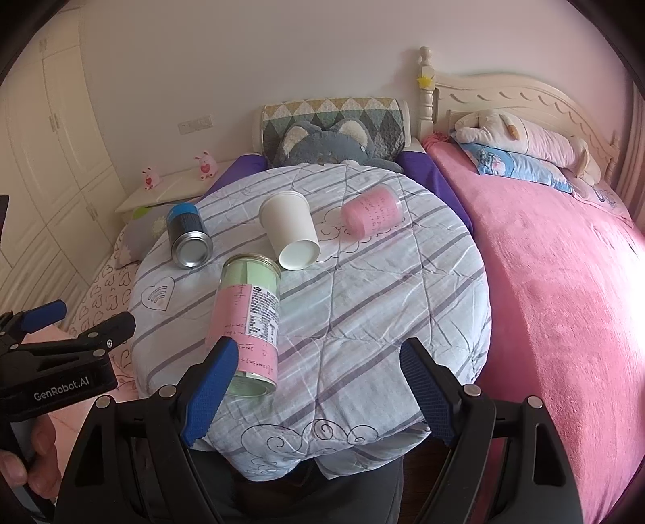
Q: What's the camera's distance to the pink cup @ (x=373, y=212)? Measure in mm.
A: 308 mm
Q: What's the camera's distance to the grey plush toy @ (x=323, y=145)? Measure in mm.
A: 913 mm
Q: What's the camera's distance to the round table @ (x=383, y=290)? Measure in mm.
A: 275 mm
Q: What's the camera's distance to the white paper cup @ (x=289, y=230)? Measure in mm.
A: 293 mm
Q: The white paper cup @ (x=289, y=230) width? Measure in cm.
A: 6.0 cm
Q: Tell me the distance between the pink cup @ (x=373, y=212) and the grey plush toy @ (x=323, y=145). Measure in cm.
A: 75.5 cm
